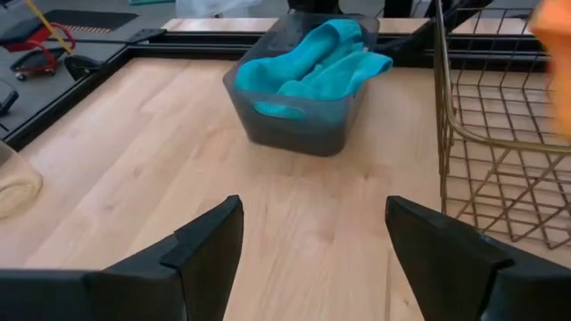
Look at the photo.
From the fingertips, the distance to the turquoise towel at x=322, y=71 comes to 240 mm.
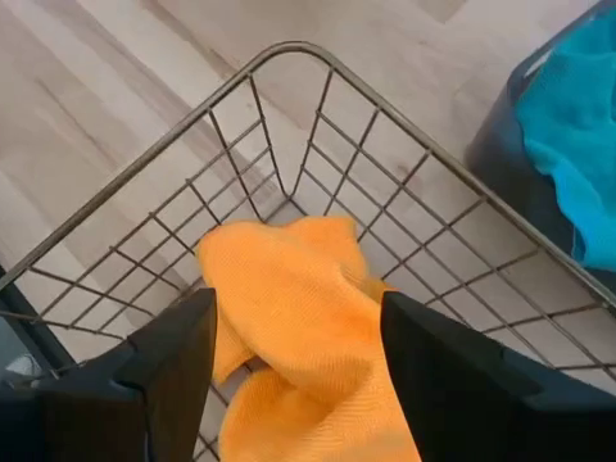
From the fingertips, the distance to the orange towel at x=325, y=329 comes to 94 mm.
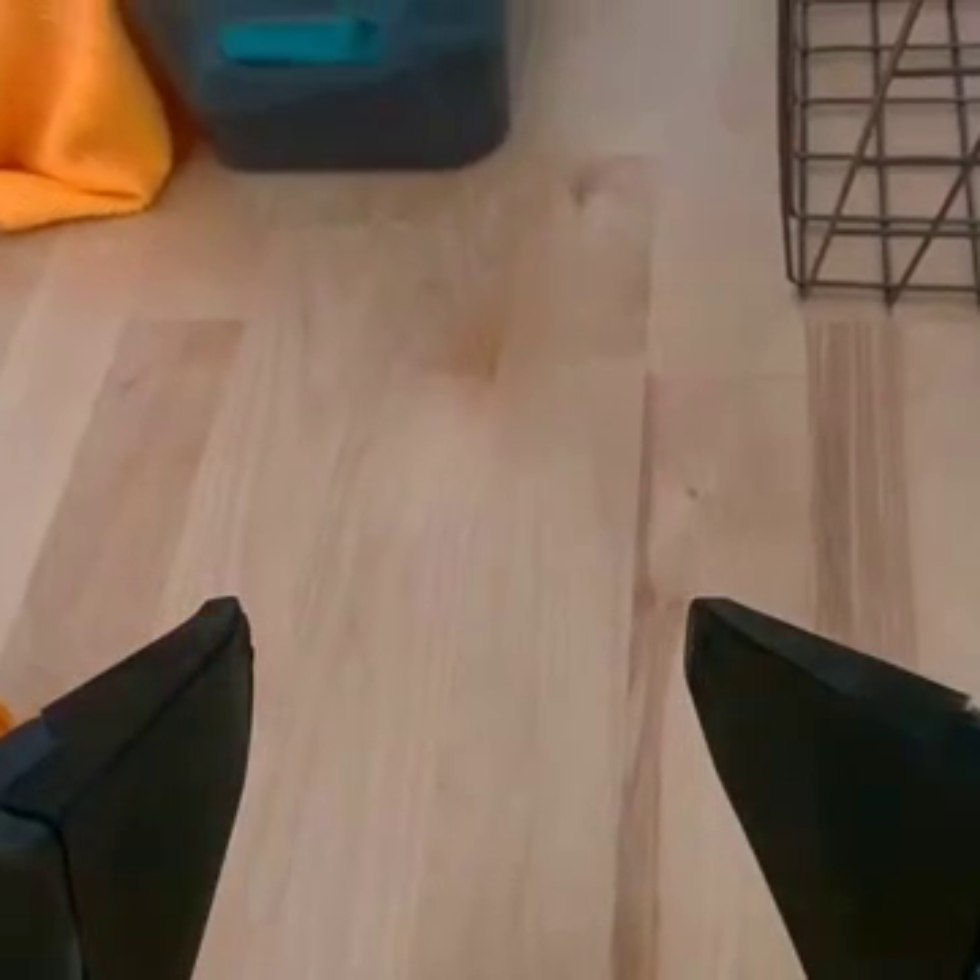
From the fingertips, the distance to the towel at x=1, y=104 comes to 331 mm.
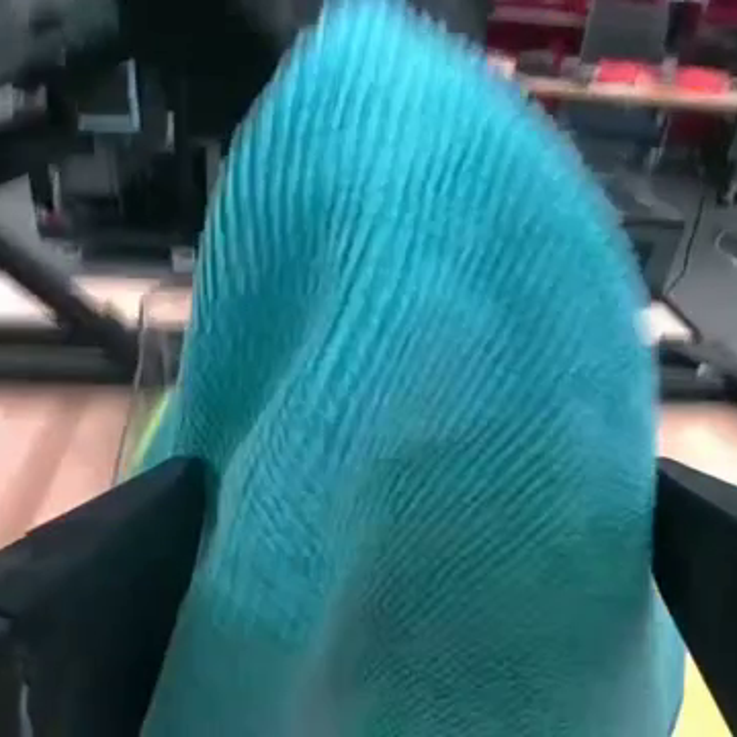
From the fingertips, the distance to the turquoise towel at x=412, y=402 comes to 30 mm.
